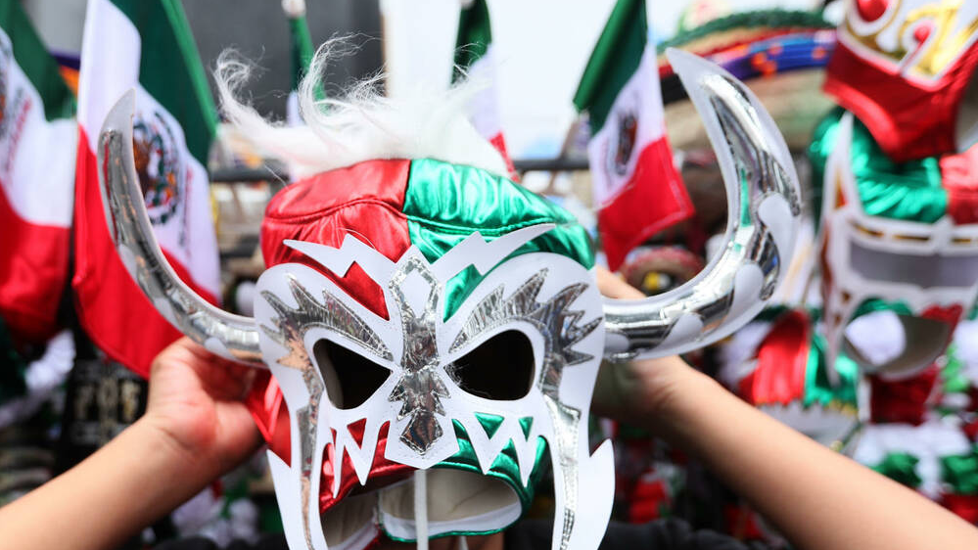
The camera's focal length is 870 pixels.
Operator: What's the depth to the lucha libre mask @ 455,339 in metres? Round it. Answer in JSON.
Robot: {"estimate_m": 0.57}
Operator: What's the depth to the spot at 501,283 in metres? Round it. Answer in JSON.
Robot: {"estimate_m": 0.58}
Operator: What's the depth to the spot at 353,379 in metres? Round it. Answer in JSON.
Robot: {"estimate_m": 0.68}
